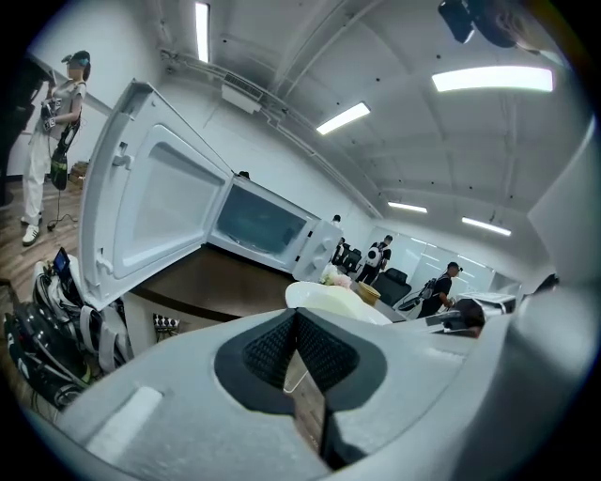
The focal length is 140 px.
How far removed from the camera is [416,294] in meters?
3.257

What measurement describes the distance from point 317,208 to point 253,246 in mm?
3904

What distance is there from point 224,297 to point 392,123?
390.2 centimetres

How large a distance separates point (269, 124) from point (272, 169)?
3.959 feet

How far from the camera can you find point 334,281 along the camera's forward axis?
1.791ft

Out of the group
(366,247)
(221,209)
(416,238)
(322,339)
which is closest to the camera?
(322,339)

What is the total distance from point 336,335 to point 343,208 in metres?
4.850

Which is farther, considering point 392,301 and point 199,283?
point 392,301

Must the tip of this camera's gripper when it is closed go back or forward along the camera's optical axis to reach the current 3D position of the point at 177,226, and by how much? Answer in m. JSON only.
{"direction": "forward", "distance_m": 0.127}

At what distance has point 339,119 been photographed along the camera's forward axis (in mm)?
1958

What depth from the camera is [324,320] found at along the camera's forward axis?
8.5 cm

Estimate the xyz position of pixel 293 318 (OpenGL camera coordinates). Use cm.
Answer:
(-0.4, -5.9, -9.7)

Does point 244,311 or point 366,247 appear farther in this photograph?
point 366,247

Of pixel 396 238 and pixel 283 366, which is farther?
pixel 396 238

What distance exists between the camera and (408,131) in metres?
2.145

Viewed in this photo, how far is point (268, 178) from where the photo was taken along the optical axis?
3.423 metres

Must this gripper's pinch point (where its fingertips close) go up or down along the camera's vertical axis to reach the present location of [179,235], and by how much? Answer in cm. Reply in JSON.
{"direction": "up", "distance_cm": 6.2}

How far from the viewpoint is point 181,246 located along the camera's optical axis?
0.264 metres

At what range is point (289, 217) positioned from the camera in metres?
0.497

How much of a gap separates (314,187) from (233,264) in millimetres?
3956

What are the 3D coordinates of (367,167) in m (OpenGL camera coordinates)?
(2.217, 2.310, -4.032)

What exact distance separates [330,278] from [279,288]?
237mm

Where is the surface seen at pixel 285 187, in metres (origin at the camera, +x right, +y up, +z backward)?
(-0.370, 1.390, -3.659)

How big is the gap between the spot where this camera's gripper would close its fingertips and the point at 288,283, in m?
0.391

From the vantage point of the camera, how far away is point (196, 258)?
1.074 feet

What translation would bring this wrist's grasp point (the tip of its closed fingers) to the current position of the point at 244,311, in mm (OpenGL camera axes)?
(-117, -92, -147)

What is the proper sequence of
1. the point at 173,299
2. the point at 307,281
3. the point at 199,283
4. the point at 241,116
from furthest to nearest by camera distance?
the point at 241,116 > the point at 307,281 > the point at 199,283 > the point at 173,299
